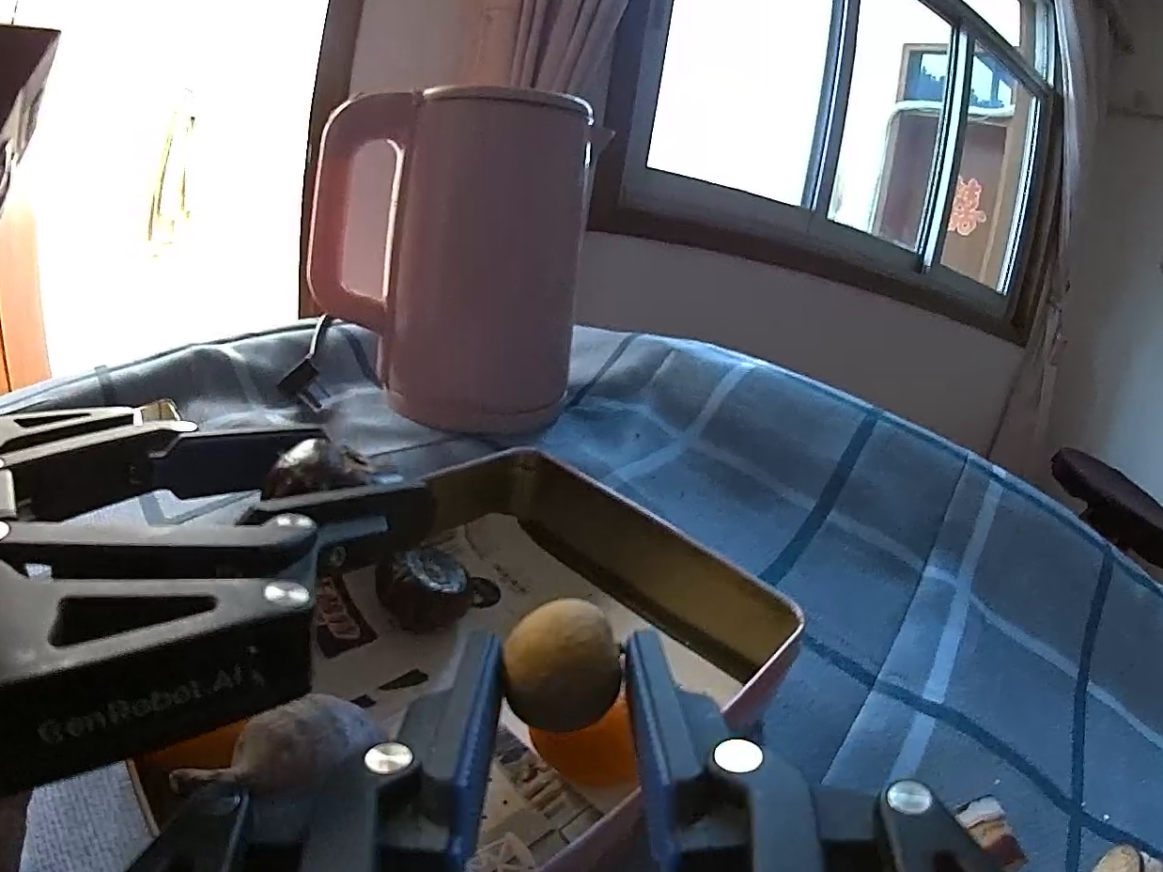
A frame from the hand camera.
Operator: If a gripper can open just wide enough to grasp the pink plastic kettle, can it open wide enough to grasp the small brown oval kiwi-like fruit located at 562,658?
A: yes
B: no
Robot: A
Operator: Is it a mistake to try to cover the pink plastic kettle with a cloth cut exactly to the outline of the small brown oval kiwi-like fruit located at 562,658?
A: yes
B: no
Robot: A
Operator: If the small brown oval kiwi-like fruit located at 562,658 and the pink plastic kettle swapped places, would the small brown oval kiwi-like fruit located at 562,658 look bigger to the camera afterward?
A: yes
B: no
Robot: B
